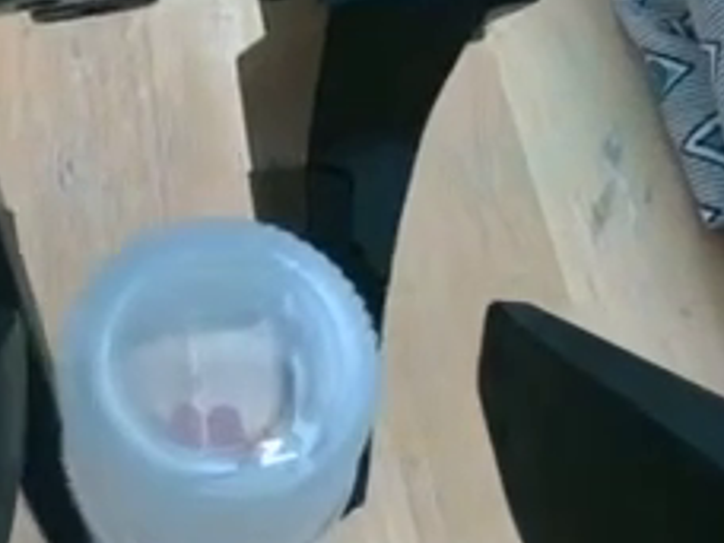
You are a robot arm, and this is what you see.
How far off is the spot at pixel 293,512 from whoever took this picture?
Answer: It's roughly 4.0 inches from the lens.
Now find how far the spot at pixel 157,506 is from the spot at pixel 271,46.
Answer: Around 2.8 inches.
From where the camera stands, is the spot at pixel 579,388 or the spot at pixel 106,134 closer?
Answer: The spot at pixel 579,388, I think.
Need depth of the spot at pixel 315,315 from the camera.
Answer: The depth is 4.1 inches.
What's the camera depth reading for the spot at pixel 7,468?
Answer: It's about 3.6 inches away.
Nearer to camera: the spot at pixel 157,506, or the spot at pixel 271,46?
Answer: The spot at pixel 157,506.
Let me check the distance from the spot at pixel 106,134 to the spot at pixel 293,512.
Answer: About 7.0 inches, straight-line.
